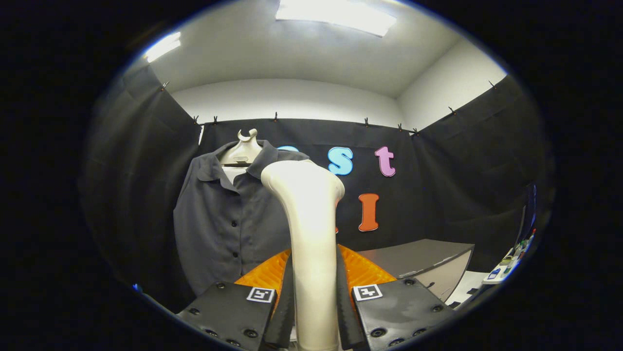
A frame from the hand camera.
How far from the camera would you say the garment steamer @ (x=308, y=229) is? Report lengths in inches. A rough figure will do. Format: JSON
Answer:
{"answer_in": 5}
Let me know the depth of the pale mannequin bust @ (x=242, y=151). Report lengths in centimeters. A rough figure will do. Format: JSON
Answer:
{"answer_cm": 47}
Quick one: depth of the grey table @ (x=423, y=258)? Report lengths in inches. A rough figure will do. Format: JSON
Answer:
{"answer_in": 16}
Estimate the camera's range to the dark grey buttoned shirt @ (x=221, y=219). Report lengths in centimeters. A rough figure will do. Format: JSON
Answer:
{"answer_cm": 36}
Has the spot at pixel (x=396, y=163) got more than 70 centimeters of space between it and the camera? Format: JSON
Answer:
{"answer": true}
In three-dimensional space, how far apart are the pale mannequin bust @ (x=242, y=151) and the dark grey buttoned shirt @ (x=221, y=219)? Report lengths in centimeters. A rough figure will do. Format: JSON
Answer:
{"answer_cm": 25}
